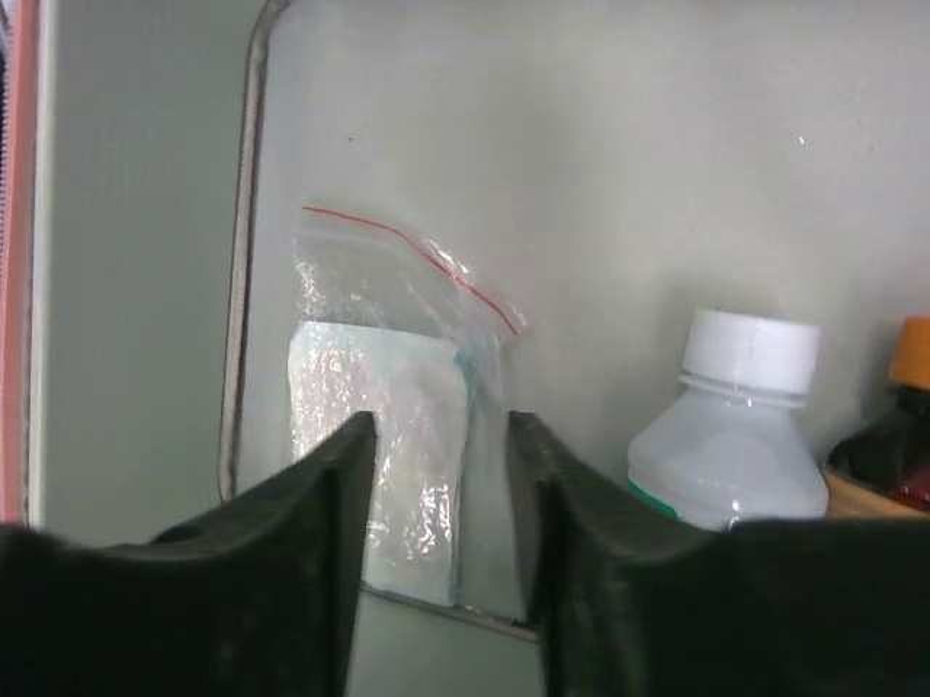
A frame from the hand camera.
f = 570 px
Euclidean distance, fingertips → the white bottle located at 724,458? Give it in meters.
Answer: Around 0.07 m, I'd say.
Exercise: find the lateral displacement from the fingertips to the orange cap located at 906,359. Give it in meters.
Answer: Around 0.11 m to the right.
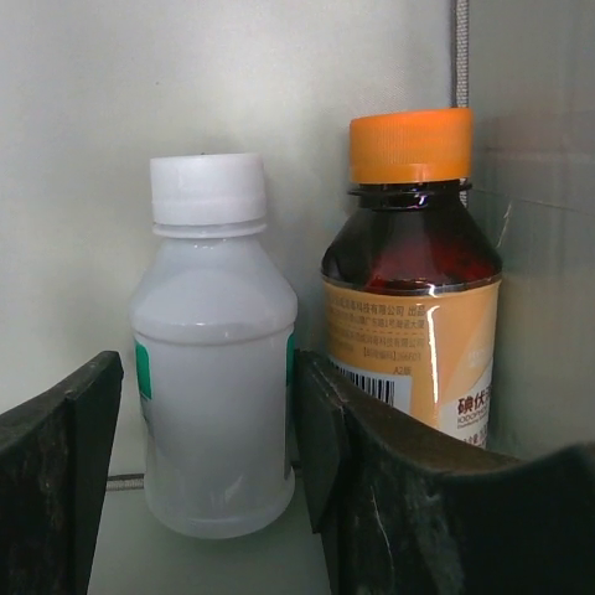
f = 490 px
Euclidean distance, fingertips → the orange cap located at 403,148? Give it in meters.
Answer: Around 0.08 m, I'd say.
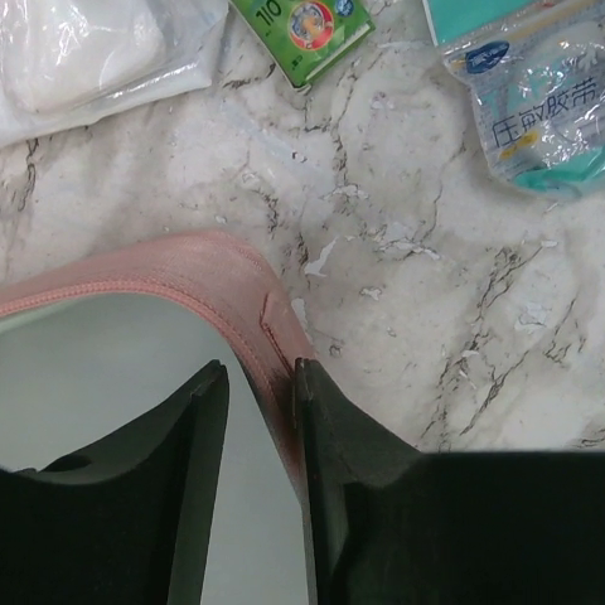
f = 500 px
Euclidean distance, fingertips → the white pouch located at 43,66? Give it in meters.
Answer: Around 0.13 m, I'd say.
